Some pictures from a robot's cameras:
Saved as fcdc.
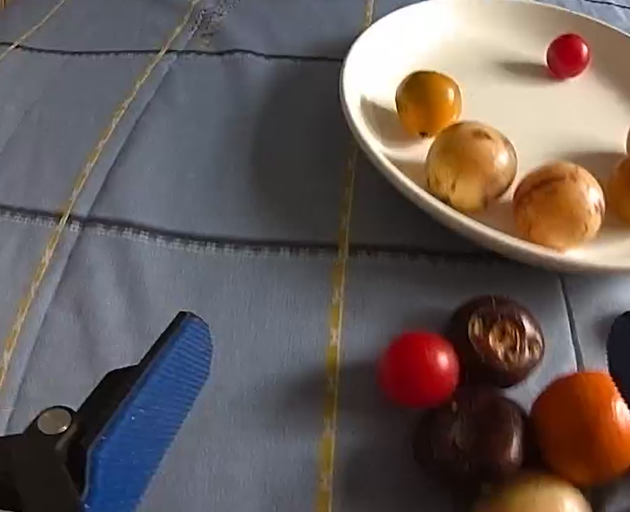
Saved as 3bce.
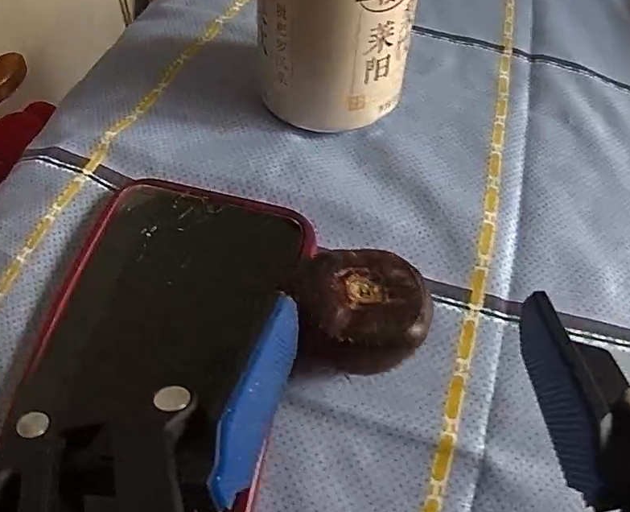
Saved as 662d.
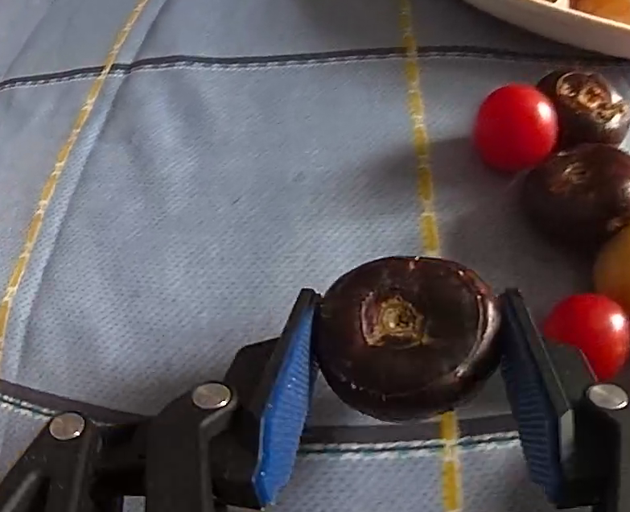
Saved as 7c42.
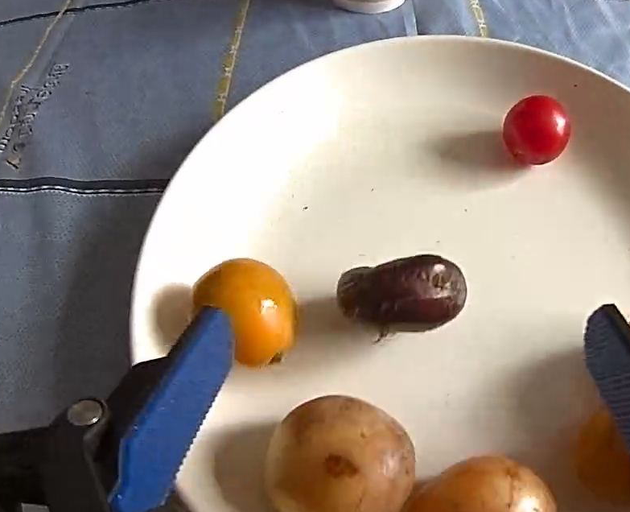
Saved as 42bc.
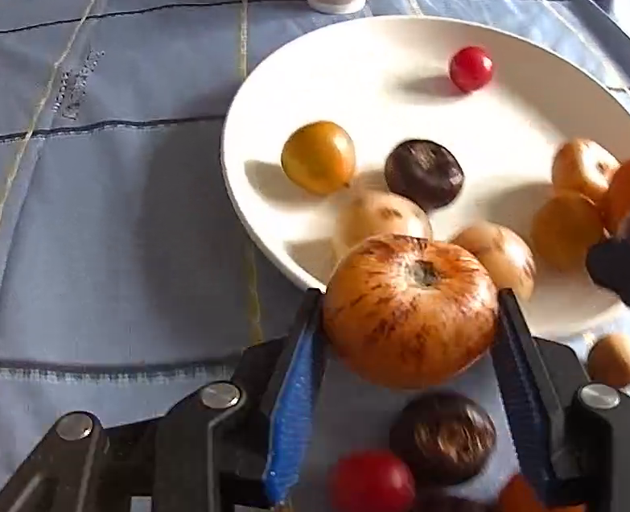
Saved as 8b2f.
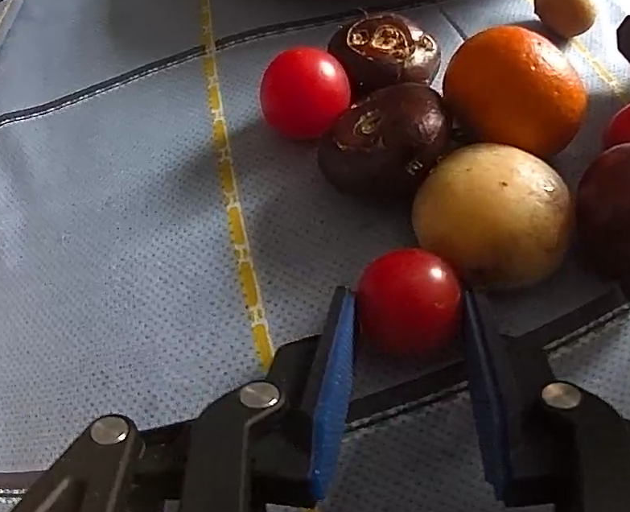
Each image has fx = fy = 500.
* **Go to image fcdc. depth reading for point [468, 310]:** 19.2 cm.
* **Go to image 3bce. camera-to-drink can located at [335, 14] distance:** 15.6 cm.
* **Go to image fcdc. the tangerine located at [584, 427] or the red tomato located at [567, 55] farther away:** The red tomato.
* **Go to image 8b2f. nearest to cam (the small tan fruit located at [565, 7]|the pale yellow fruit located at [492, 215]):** The pale yellow fruit.
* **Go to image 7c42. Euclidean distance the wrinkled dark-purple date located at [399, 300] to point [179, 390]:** 8.8 cm.
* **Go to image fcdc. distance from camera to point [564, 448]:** 14.6 cm.
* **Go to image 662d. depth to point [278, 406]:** 8.7 cm.
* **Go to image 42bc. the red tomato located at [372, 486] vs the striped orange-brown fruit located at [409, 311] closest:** The striped orange-brown fruit.
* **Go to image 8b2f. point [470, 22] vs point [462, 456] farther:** Point [470, 22].
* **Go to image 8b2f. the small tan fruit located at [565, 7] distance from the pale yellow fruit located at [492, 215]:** 12.3 cm.
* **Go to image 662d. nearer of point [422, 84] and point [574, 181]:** Point [574, 181].
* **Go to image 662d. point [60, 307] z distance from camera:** 16.4 cm.
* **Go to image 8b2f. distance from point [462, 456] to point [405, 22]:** 14.4 cm.
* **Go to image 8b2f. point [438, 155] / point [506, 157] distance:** 1.9 cm.
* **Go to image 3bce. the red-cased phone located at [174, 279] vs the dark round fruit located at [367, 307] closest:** The dark round fruit.
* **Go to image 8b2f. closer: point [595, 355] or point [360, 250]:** Point [595, 355].
